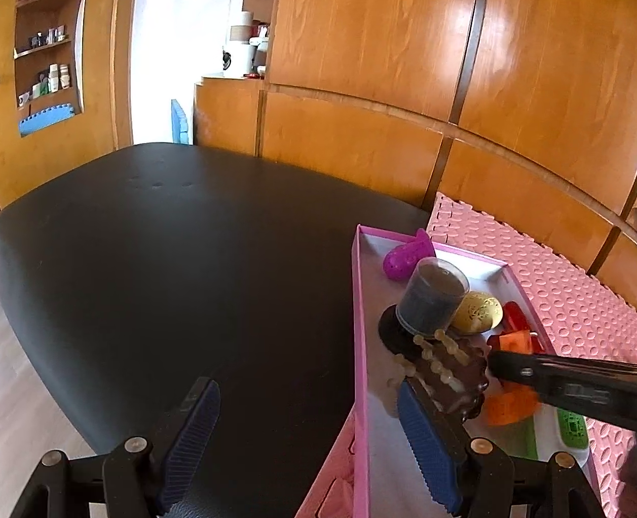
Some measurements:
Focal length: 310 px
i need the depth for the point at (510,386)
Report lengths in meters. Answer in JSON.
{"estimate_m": 0.178}
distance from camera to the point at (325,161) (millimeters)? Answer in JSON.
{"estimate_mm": 619}
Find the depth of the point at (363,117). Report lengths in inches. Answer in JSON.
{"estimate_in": 21.3}
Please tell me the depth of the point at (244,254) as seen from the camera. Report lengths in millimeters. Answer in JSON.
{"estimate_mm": 351}
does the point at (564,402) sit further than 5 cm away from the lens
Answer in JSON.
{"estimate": true}
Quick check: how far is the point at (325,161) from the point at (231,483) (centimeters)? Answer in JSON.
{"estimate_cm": 58.2}
